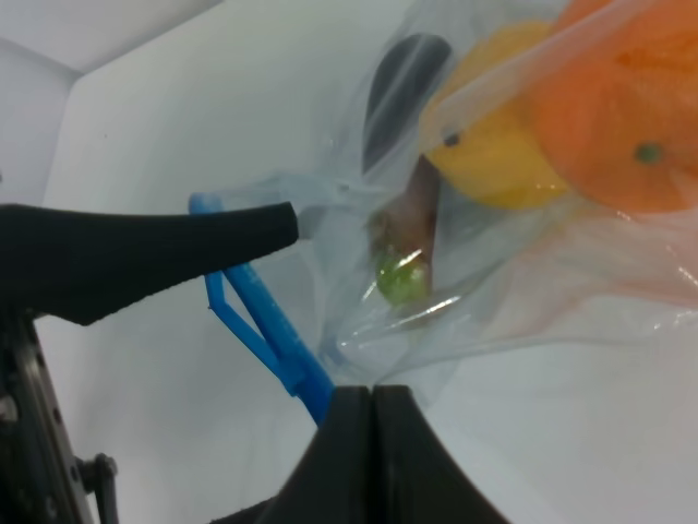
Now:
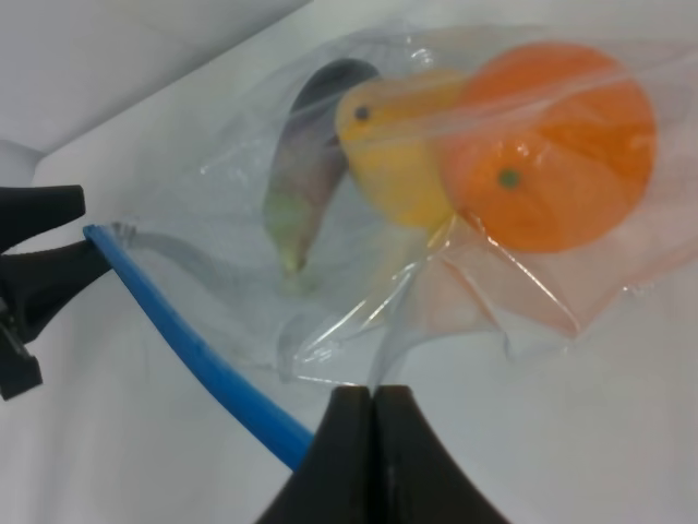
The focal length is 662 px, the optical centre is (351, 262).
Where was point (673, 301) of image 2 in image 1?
out of view
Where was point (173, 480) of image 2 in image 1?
[213, 421]
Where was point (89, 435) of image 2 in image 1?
[123, 367]
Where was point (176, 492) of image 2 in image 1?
[215, 433]
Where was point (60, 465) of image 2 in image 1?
[90, 395]
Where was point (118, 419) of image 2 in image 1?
[154, 353]
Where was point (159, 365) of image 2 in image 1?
[202, 301]
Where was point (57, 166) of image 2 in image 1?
[95, 86]
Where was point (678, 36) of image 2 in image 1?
out of view
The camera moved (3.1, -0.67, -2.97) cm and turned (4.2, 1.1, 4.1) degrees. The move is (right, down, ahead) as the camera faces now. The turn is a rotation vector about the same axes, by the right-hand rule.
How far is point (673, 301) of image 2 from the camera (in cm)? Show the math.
Match in image 1: out of view, so can't triangulate
Depth by eye ≈ 25.4 cm
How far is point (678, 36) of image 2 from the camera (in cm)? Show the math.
Match in image 1: out of view, so can't triangulate
Depth by eye ≈ 27.4 cm
